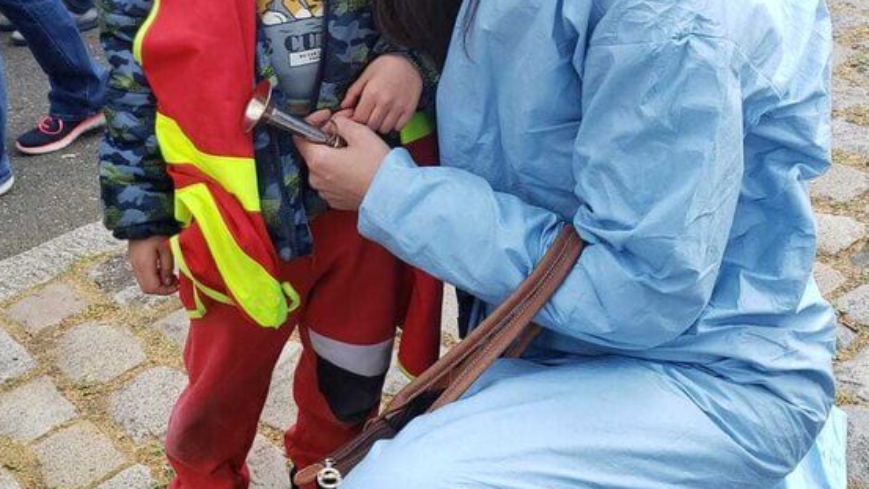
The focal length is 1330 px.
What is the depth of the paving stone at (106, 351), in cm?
294.3
